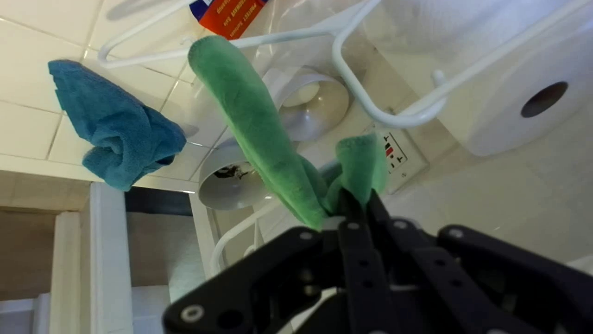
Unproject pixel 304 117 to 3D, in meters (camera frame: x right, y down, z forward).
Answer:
(0.010, -0.094, 0.609)

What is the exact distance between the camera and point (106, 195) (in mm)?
1990

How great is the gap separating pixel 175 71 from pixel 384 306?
47.9 cm

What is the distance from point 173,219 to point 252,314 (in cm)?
270.9

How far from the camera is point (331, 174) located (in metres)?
0.171

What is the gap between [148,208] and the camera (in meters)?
2.304

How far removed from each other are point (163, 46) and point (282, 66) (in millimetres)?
174

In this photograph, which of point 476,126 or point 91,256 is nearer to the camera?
point 476,126

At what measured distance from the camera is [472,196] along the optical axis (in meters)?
0.420

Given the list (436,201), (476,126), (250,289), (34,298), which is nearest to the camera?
(250,289)

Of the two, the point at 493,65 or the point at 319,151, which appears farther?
the point at 319,151

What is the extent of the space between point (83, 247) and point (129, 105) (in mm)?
1933

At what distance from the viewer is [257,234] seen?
71.6 cm

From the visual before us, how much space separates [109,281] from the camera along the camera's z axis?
1.699 meters

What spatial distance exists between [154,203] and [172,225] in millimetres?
427

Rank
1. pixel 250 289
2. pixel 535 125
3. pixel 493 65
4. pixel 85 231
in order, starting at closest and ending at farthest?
1. pixel 250 289
2. pixel 493 65
3. pixel 535 125
4. pixel 85 231

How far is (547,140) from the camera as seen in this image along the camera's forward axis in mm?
369

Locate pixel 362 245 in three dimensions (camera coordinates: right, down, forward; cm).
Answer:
(2.1, 2.5, 11.1)

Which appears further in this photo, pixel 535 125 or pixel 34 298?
pixel 34 298

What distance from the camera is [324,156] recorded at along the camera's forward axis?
0.621 meters

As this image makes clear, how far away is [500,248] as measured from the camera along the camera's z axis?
0.111 m

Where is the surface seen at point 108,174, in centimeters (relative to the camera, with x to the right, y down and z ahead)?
(-29.1, 0.7, 51.9)

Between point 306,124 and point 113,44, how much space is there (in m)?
0.319
